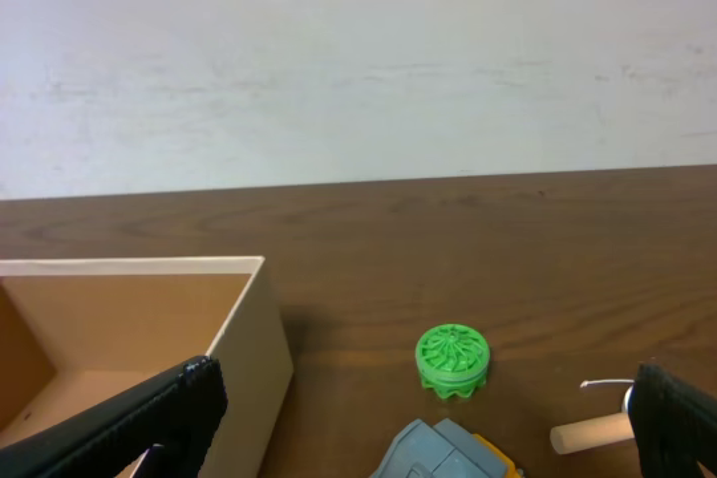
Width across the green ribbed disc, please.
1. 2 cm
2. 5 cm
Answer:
2
